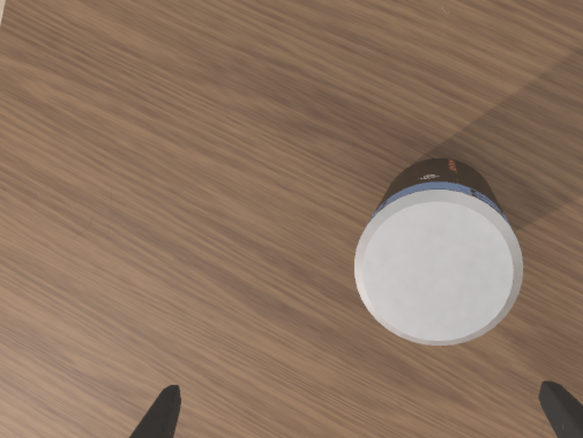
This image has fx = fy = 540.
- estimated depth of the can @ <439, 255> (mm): 213
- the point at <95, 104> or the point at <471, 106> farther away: point at <95, 104>
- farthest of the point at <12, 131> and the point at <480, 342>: point at <12, 131>
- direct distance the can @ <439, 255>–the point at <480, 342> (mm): 155
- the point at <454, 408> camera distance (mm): 353
